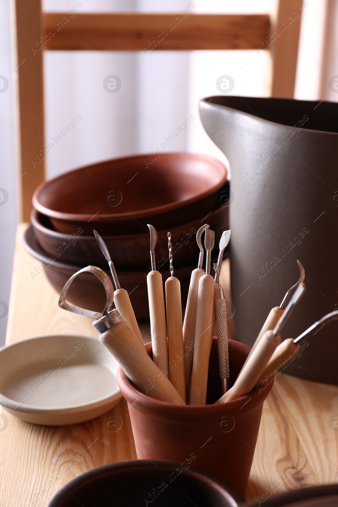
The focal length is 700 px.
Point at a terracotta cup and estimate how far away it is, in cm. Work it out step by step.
Position in the image: (200, 424)
Endpoints: (130, 417), (258, 430)
Span in pixels = sqrt((258 - 130)^2 + (430 - 417)^2) = 129 px
Actual span ≈ 7.7 cm
Depth = focal length * actual span / span in pixels = 700 * 7.7 / 129 = 41.8 cm
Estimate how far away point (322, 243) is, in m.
0.532
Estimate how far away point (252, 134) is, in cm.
55.4
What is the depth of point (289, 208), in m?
0.538
